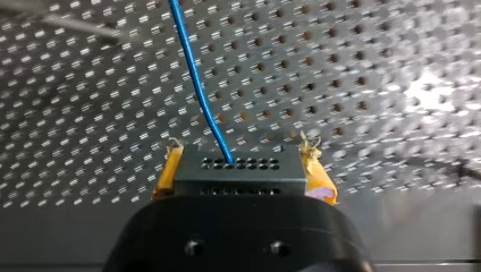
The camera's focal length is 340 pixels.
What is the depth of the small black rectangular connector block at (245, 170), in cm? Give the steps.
Actual size ≈ 4.1 cm
Endpoints: (177, 170), (303, 170)
Apparent size = 303 - 177 = 126 px
Distance = focal length · actual size / apparent size = 340 · 4.1 / 126 = 11.1 cm
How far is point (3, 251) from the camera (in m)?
0.39
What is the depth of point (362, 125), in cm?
29.7
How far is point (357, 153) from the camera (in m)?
0.30
